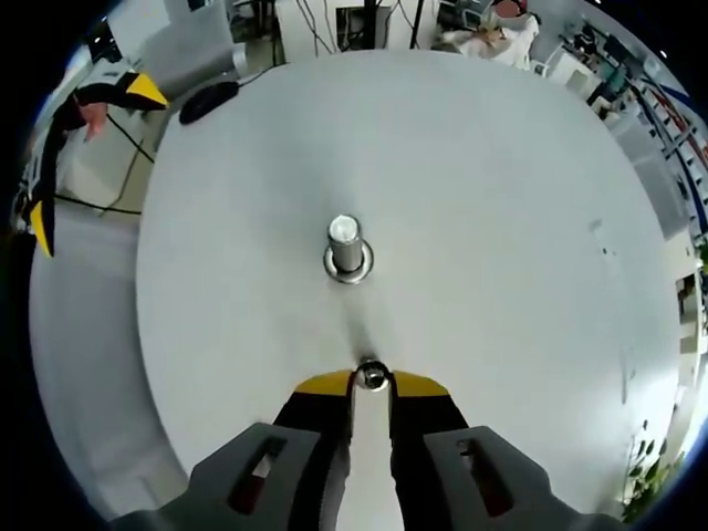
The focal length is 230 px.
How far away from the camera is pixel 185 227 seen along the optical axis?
193 millimetres

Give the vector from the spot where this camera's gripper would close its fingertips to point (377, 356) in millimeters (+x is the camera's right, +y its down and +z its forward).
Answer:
(7, 2, 41)

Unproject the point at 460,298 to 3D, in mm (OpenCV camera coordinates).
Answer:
(79, 22, 179)

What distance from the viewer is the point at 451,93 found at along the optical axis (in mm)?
256

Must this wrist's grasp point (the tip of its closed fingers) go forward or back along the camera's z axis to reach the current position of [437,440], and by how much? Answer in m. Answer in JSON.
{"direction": "back", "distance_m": 0.070}

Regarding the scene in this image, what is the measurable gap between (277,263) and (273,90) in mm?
279

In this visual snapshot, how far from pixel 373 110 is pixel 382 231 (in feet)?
0.551

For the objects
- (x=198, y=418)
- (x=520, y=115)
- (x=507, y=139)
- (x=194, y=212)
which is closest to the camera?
(x=198, y=418)

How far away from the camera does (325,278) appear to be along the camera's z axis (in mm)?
182

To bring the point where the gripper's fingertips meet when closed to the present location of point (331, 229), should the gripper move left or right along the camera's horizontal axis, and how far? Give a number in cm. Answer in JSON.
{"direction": "left", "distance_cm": 2.1}

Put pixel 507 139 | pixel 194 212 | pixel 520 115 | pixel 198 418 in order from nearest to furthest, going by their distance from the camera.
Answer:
pixel 198 418 → pixel 194 212 → pixel 507 139 → pixel 520 115

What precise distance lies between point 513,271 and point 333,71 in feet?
1.222

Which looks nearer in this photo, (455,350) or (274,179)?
(455,350)

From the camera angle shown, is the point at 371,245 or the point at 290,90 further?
the point at 290,90

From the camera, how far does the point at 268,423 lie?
0.490 ft

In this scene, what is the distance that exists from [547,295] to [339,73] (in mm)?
402

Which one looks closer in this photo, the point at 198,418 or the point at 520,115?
the point at 198,418

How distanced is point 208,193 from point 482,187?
0.290 metres

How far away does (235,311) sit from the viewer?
17.3 centimetres

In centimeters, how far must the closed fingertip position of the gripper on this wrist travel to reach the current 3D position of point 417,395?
4.7

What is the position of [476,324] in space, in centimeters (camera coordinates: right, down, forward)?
(9.2, 4.4, 17.4)

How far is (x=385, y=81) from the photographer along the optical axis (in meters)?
0.257

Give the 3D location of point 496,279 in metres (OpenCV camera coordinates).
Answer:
(0.117, 0.007, 0.184)

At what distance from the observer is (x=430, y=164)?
21.4 cm

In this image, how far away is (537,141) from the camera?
0.241m

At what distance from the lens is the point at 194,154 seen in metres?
0.221

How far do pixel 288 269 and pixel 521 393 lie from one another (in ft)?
0.773
